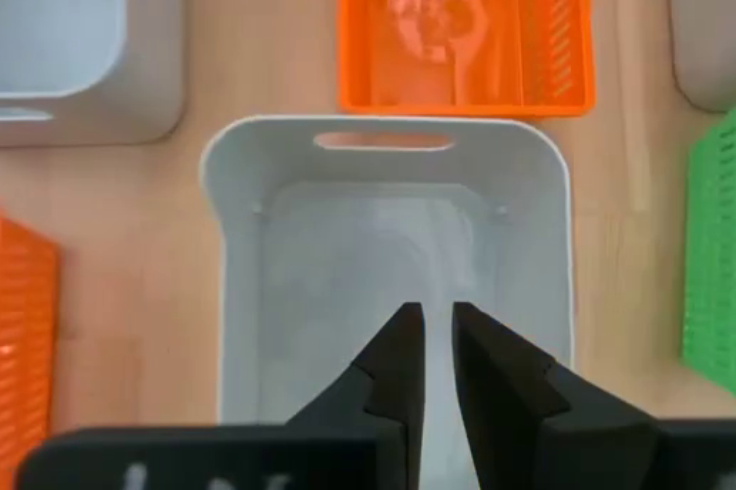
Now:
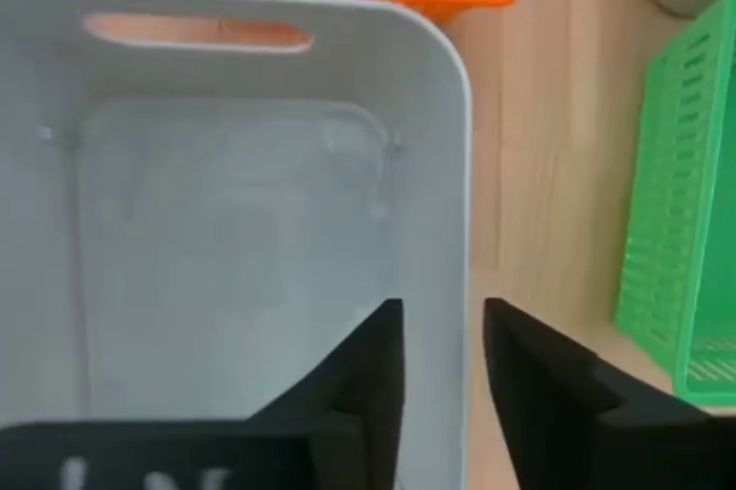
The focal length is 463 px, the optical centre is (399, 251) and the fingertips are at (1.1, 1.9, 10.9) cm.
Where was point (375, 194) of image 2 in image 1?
[480, 254]
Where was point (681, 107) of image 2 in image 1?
[720, 180]
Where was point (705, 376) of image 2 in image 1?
out of view
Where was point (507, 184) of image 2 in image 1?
[582, 244]
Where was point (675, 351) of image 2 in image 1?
out of view
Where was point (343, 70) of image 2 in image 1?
[465, 163]
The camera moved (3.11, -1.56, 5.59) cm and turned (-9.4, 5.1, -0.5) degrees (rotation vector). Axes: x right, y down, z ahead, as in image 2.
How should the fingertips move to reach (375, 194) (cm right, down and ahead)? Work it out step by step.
Same point in image 1: (480, 254)
Lens distortion: small
Without the rotation = (480, 254) rotated by (9.4, -5.1, 0.5) degrees = (439, 178)
Parallax in x = 439 − 375 = 64 px
Pixels from centre = 439 − 399 = 40 px
Depth = (focal length × move right − pixels from centre × move ahead) / parallax = (463 × 3.11 − 40 × 5.59) / 64 = (1439.93 − 223.6) / 64 = 1216.33 / 64 = 19.0 cm
Right of the camera = (x − centre x) × depth / focal length = (375 − 399) × 19.0 / 463 = -1.0 cm
Down from the camera = (y − centre y) × depth / focal length = (194 − 251) × 19.0 / 463 = -2.3 cm
From the fingertips = (right, down, depth) − fingertips = (-1.0, -2.3, 19.0) − (1.1, 1.9, 10.9) = (-2.1, -4.2, 8.1) cm
Between the fingers? no
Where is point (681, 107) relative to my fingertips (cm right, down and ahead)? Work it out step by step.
Same point in image 1: (720, 180)
Lens distortion: small
Without the rotation = (720, 180) rotated by (9.4, -5.1, 0.5) degrees = (674, 108)
Parallax in x = 674 − 681 = -7 px, too small to triangulate
Estimated depth ≈ 17.7 cm
Right of the camera ≈ 10.9 cm
Down from the camera ≈ -5.6 cm
From the fingertips = (right, down, depth) − fingertips = (10.9, -5.6, 17.7) − (1.1, 1.9, 10.9) = (9.8, -7.5, 6.8) cm
Between the fingers? no
